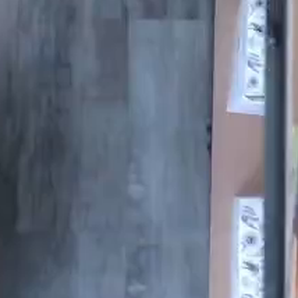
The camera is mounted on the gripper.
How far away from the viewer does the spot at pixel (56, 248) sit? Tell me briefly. Maybe 98.6 cm.
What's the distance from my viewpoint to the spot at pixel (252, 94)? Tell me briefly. About 73.1 cm.
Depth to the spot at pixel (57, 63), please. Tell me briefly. Close to 99.8 cm.
